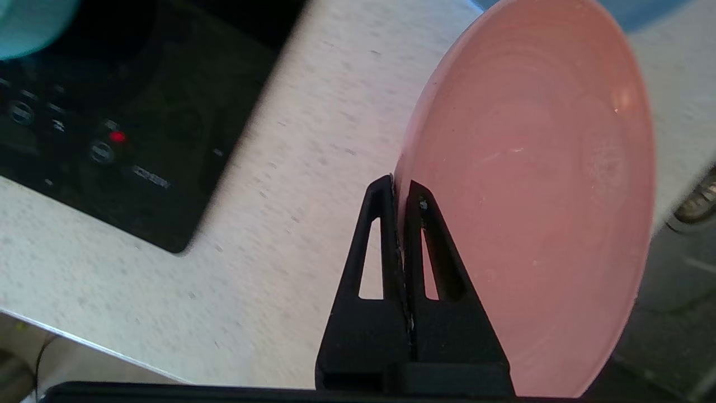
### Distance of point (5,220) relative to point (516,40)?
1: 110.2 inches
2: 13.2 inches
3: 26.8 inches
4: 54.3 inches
2: 13.2 inches

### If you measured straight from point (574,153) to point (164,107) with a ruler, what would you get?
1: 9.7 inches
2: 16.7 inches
1: 9.7 inches

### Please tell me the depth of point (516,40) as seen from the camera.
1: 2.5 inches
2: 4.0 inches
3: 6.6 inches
3: 6.6 inches

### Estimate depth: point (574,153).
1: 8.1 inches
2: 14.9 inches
1: 8.1 inches

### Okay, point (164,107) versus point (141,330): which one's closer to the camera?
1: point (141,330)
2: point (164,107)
2: point (164,107)

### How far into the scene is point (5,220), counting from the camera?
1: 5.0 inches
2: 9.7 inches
2: 9.7 inches

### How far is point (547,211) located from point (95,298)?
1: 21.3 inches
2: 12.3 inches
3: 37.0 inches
2: 12.3 inches

